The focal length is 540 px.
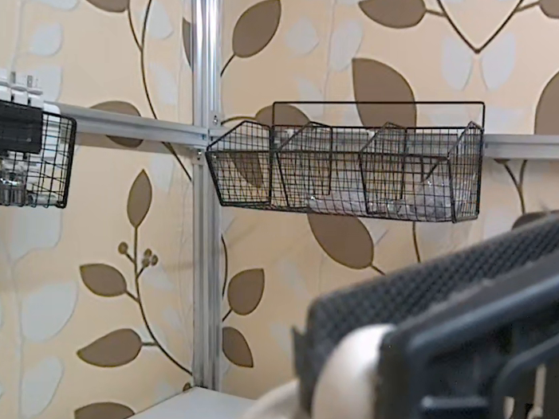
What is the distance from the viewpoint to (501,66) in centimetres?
71.8

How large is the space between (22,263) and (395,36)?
584 millimetres

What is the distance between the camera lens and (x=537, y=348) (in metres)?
0.059

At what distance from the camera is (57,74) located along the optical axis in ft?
2.646

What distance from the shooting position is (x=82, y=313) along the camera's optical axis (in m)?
0.840

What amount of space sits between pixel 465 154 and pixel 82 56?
53.9 cm

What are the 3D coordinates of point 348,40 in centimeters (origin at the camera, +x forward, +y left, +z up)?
(86.0, -11.9, 24.6)

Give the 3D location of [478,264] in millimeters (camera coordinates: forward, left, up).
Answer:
(78, -31, -8)

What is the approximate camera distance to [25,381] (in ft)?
2.543

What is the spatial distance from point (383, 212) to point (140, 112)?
16.87 inches

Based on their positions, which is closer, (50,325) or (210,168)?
(50,325)

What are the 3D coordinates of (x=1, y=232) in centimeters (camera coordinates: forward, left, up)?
(75.1, 32.1, -3.1)

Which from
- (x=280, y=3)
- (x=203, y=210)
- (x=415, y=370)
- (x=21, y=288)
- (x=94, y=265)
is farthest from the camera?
(x=203, y=210)

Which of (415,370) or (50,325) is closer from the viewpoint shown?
(415,370)

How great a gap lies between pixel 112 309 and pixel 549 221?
852mm

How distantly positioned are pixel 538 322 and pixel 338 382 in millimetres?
26

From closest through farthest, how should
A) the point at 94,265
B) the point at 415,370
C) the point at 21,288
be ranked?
the point at 415,370 < the point at 21,288 < the point at 94,265

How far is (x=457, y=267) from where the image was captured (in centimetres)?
7.7

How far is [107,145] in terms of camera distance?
0.871 metres

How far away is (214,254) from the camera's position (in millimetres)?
1019

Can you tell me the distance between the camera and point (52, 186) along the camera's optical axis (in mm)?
611

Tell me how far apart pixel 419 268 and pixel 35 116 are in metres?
0.570

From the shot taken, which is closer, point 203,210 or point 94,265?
point 94,265
